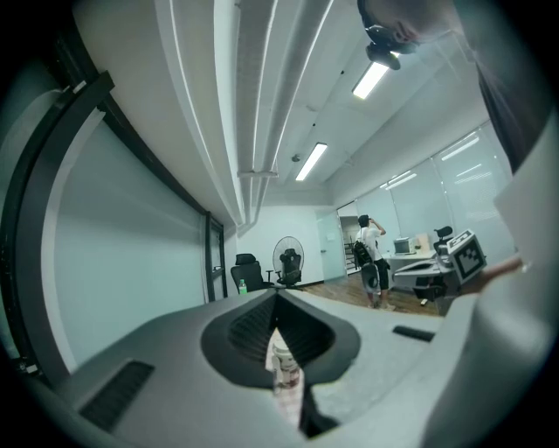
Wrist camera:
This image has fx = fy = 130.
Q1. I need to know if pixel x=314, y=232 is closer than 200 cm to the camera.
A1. no

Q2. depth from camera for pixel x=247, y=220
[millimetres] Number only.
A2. 3163

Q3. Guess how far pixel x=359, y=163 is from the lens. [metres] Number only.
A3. 2.902

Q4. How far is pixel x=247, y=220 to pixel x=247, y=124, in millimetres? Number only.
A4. 2568

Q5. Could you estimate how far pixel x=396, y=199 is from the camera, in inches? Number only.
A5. 83.9

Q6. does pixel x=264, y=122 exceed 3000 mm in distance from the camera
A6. no

